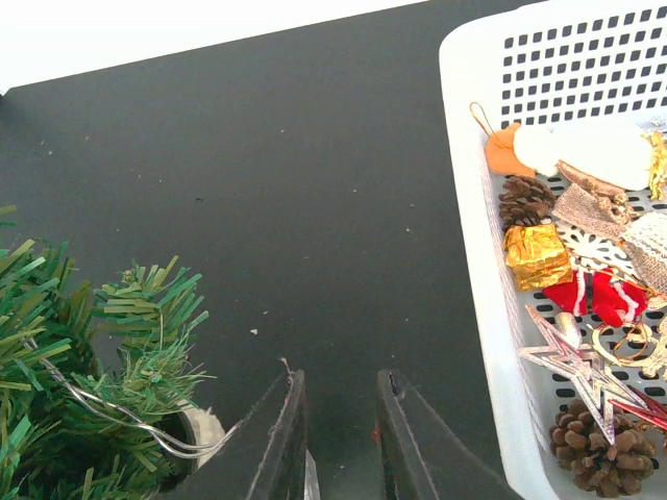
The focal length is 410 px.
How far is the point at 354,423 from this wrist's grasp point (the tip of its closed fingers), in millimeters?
198

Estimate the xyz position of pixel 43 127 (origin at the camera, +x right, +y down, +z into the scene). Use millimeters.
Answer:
(-442, -191, 623)

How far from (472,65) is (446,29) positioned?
219 millimetres

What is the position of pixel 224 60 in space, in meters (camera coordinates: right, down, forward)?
(-0.153, -0.278, 0.592)

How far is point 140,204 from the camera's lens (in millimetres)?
460

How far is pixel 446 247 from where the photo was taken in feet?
1.088

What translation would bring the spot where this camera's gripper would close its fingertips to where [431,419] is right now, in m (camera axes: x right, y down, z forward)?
(0.014, -0.005, -0.028)

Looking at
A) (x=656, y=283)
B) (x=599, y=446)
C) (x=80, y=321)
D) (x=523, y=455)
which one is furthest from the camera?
(x=656, y=283)

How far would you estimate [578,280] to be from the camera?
0.265 metres

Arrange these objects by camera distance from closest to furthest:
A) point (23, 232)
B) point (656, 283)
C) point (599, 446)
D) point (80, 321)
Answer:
point (80, 321), point (599, 446), point (656, 283), point (23, 232)

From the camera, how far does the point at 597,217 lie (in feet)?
0.960

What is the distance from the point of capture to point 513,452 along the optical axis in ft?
0.507

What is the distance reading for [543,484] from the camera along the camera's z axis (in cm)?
14.7

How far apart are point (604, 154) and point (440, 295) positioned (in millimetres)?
168

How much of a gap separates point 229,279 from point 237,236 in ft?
0.156

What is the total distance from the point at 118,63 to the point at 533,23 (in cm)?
64.1

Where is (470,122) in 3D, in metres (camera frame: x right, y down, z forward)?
(0.091, -0.083, 0.262)

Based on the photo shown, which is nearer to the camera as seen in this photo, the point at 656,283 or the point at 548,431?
the point at 548,431

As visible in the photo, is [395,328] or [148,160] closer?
[395,328]

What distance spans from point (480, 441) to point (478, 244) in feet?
0.427

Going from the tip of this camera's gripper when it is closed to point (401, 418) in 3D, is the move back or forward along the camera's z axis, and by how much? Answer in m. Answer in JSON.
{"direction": "back", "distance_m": 0.026}

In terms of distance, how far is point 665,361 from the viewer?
231 millimetres

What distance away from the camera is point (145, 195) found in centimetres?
46.7

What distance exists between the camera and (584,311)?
25.4cm

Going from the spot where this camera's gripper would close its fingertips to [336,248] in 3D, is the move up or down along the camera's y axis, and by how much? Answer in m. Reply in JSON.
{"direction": "up", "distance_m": 0.036}

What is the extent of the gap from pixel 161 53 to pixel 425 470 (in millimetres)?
746
